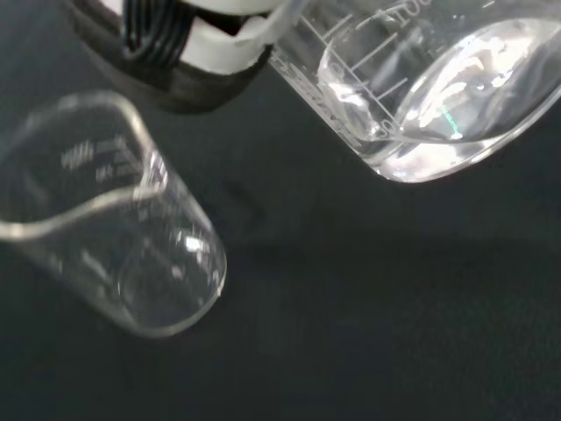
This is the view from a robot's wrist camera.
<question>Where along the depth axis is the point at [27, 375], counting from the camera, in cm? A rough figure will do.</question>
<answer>26 cm</answer>
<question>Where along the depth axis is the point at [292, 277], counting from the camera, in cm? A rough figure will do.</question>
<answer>26 cm</answer>
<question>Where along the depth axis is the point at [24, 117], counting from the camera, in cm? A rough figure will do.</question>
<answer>38 cm</answer>
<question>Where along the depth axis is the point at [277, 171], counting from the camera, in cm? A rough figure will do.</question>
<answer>30 cm</answer>
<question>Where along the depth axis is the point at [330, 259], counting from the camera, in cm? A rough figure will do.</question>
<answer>26 cm</answer>
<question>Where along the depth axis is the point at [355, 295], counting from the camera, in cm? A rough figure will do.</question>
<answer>25 cm</answer>
